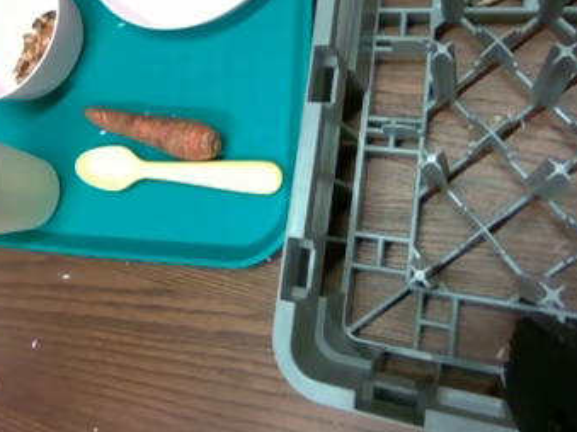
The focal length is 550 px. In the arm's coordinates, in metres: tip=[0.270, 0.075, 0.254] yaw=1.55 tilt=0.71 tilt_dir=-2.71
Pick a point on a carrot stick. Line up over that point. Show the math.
Carrot stick: pixel (177, 136)
Where the gripper would land: (393, 274)
Error right in the image ≈ -0.139 m
Error up in the image ≈ 0.089 m
Image right, in the arm's axes = (cos(yaw), sin(yaw)) = (cos(1.55), sin(1.55)) = (0.021, 1.000)
Image up, in the arm's axes = (-sin(yaw), cos(yaw)) = (-1.000, 0.021)
Move = error right × image right + error up × image up = -0.139 × (0.021, 1.000) + 0.089 × (-1.000, 0.021) = (-0.092, -0.137) m
Target = tip + move = (0.270, 0.075) + (-0.092, -0.137) = (0.178, -0.062) m
Length of the move = √((-0.092)² + (-0.137)²) = 0.165 m
Lined up before moving (within 0.02 m)? 0.165 ≥ 0.02, so no
